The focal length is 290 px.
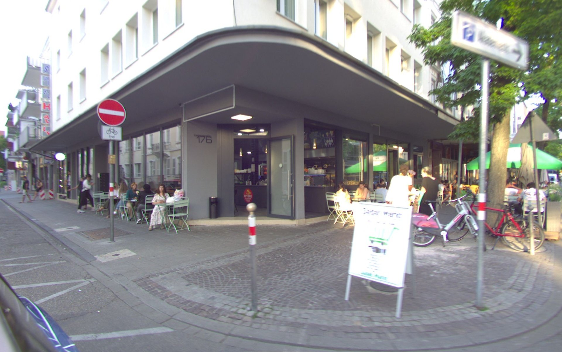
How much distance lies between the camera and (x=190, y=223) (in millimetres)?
8171

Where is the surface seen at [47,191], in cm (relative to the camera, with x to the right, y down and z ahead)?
(-1743, 124, 2222)

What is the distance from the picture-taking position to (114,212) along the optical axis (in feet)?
34.6

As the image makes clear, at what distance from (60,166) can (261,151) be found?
53.9 feet

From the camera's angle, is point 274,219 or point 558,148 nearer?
point 274,219

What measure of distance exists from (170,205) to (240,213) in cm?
270

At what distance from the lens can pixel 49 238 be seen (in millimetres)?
7986

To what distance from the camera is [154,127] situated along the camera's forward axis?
9639mm

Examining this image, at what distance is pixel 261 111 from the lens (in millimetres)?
7506

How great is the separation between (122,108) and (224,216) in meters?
3.96

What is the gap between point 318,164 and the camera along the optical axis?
1314 cm

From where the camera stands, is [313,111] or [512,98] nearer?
[512,98]

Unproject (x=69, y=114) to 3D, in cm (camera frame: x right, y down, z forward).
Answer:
(-1279, -361, 1801)

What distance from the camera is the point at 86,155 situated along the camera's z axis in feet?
58.3

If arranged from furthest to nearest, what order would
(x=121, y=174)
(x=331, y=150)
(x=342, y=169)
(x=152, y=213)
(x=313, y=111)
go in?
(x=121, y=174) → (x=331, y=150) → (x=342, y=169) → (x=313, y=111) → (x=152, y=213)

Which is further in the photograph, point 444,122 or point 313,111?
point 444,122

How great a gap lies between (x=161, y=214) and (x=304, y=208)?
3978 mm

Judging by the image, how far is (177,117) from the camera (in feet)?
28.1

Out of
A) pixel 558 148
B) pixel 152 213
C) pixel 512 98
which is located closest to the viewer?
pixel 512 98

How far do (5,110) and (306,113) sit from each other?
161 feet

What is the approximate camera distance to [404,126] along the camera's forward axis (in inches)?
481

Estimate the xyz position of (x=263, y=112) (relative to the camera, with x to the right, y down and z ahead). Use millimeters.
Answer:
(-330, -1554, 7506)

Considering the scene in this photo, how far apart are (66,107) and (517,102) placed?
22.3m
